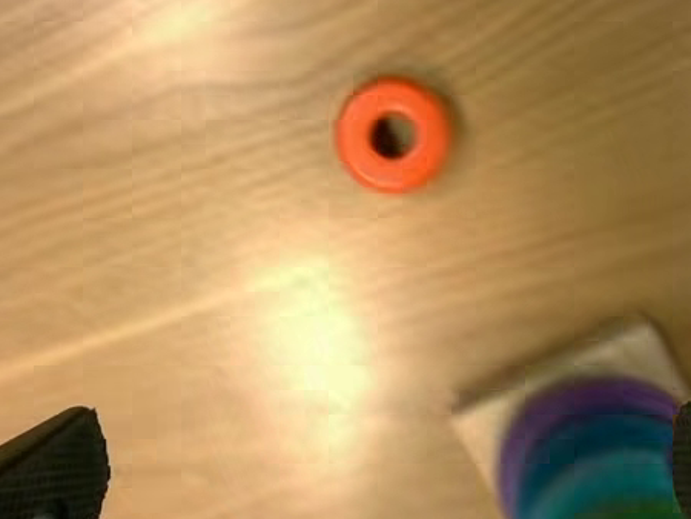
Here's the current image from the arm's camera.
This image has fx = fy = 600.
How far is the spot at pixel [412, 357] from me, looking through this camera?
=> 9.9 inches
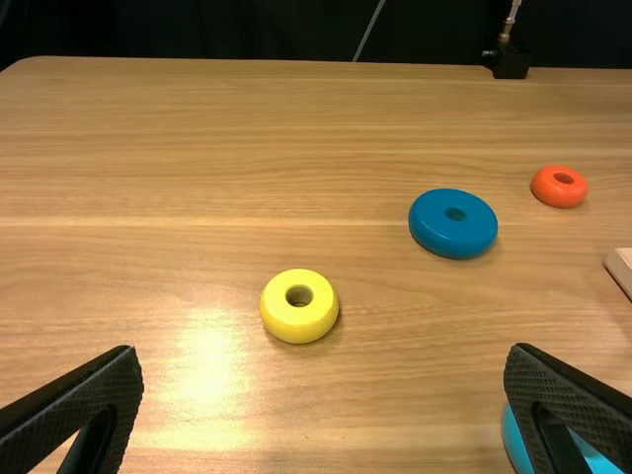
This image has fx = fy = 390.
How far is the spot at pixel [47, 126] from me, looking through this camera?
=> 16.0 inches
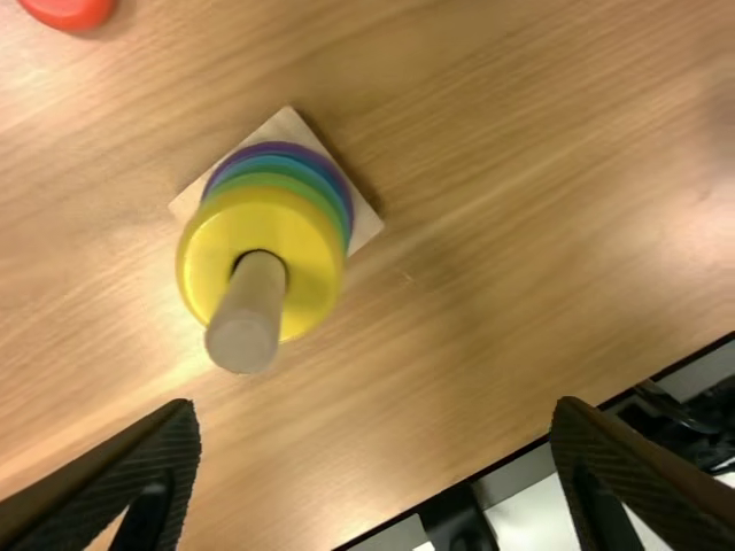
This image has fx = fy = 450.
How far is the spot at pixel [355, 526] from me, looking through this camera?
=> 13.1 inches
